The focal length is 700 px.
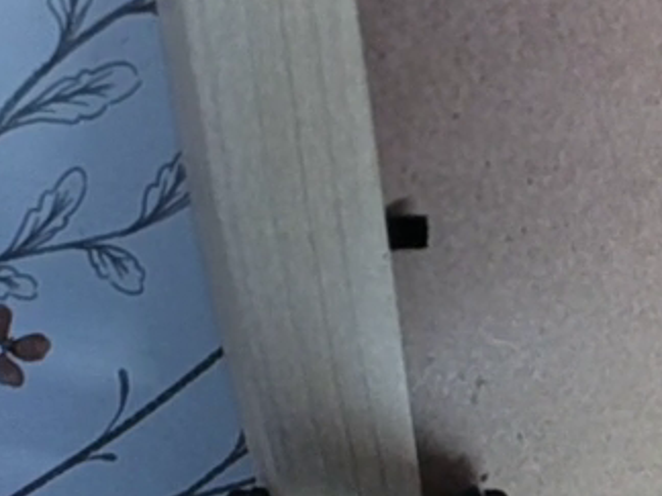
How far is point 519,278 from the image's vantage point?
94mm

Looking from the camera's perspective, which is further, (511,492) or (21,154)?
(511,492)

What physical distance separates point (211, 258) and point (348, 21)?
3.6 cm

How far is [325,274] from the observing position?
7.6cm

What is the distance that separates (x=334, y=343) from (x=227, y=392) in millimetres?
31

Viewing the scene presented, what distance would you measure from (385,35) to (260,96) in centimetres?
2.1

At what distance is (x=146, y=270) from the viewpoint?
9.4 centimetres

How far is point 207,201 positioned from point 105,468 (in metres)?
0.049

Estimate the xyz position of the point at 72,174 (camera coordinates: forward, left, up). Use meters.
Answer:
(0.087, 0.034, 0.009)

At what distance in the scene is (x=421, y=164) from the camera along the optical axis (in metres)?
0.086

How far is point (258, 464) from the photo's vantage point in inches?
3.78

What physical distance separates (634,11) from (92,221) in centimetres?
8.1

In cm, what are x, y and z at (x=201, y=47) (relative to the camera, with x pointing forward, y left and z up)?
(6.7, 1.3, 2.0)

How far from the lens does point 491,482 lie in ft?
0.339

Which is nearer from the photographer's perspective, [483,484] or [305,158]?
[305,158]

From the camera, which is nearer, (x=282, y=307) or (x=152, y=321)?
(x=282, y=307)

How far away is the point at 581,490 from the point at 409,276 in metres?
0.054

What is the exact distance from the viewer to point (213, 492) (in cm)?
10.6

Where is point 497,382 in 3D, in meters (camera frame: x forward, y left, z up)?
(0.098, -0.024, -0.020)

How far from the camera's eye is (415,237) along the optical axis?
87 millimetres

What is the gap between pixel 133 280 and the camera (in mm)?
94
